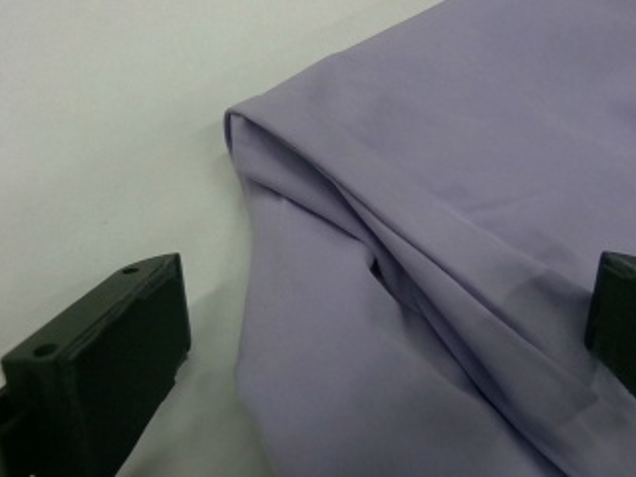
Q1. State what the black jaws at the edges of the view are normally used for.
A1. They are normally used for gripping and holding objects.

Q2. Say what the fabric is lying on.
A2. The fabric is lying on a plain white surface.

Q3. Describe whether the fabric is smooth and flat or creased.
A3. Creased and folded over

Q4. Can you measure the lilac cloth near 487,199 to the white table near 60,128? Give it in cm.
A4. 11.8 centimetres.

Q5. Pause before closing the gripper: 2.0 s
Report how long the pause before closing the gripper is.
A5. The pause before closing the gripper is 2.0 s.

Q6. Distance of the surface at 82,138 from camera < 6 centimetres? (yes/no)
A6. No.

